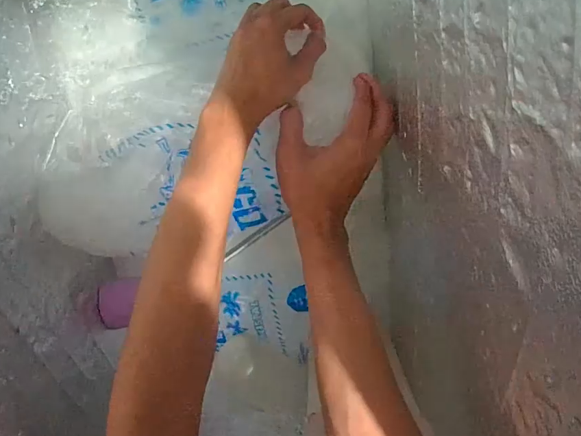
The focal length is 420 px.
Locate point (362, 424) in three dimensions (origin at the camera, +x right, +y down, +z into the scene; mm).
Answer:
(54, 158, 293)

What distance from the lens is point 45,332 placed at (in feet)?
1.295

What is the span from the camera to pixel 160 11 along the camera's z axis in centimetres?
48.3

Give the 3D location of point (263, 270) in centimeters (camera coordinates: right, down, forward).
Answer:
(-3.7, 7.0, 57.0)

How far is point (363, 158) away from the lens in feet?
1.288

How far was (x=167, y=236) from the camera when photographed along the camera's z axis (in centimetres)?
31.0

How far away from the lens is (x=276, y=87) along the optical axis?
0.363m

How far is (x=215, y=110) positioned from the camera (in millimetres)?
356

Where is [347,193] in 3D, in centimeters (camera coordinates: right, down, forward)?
(5.3, -2.3, 39.1)

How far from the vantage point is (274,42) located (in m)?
0.360

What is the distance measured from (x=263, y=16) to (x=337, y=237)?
22.1 centimetres

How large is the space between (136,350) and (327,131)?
0.817 ft

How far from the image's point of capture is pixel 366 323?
349 millimetres

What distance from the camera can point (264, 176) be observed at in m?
0.410
